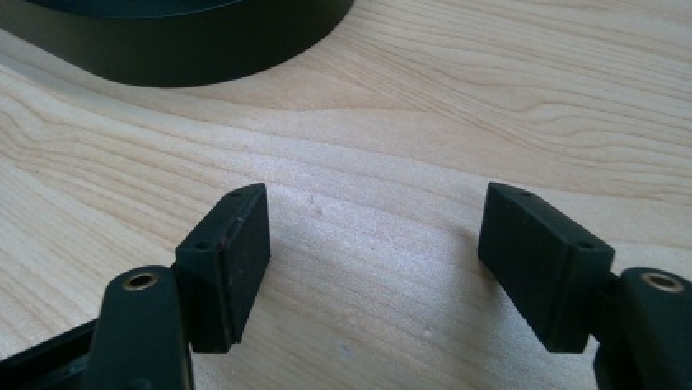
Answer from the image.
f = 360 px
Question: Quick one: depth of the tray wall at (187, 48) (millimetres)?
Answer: Somewhere near 122 millimetres.

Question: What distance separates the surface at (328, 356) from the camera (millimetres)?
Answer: The surface at (328, 356) sits about 91 millimetres away.

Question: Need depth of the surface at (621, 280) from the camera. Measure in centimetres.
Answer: Estimated at 6.1 centimetres.

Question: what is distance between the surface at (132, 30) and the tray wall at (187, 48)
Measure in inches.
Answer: I'd say 0.6 inches.

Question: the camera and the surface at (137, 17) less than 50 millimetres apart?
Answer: No.

